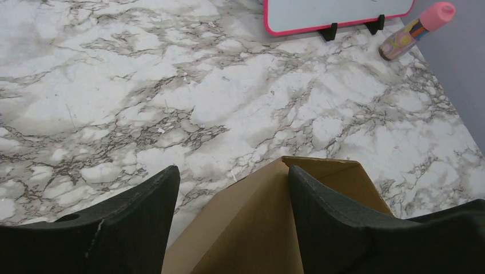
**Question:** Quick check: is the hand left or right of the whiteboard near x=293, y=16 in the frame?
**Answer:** left

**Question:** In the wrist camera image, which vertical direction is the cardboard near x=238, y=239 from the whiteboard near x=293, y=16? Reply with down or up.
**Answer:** down

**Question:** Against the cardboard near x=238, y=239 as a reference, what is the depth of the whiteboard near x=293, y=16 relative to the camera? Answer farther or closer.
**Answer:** farther

